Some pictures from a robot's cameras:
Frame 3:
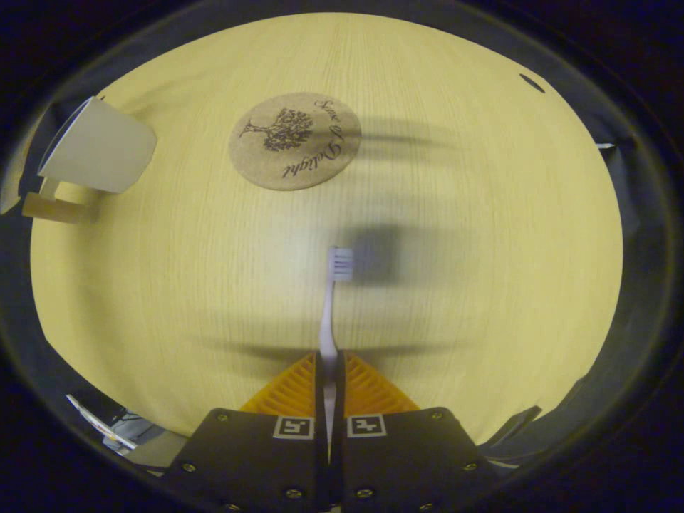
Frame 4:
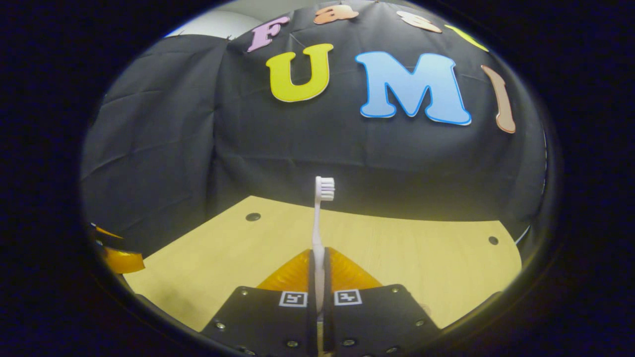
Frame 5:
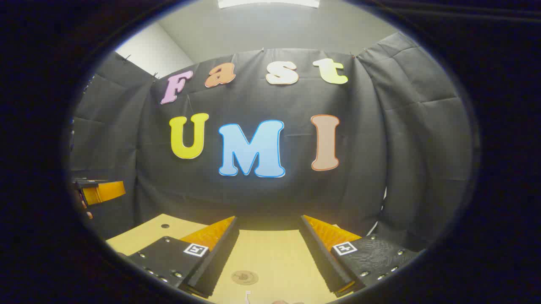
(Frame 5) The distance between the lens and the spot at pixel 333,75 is 23.5 inches.
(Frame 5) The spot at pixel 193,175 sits 27.7 inches from the camera.
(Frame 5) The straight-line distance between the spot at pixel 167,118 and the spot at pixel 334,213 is 47.7 inches.
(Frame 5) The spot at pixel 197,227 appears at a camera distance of 24.9 inches.
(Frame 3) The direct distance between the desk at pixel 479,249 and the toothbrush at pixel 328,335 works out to 4.3 inches.
